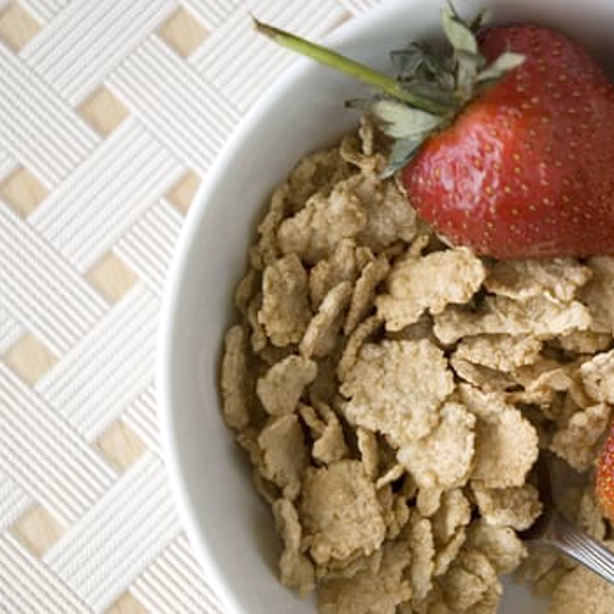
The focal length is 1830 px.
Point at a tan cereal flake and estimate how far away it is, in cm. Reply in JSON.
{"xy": [513, 318], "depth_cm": 32.8}
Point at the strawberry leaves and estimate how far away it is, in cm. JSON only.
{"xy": [414, 81], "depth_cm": 30.7}
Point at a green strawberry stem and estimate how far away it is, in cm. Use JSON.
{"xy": [351, 69], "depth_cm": 30.8}
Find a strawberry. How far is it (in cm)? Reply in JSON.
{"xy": [514, 144], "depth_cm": 30.8}
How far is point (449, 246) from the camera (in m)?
0.33
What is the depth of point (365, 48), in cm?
32.1
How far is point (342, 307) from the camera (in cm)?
32.9
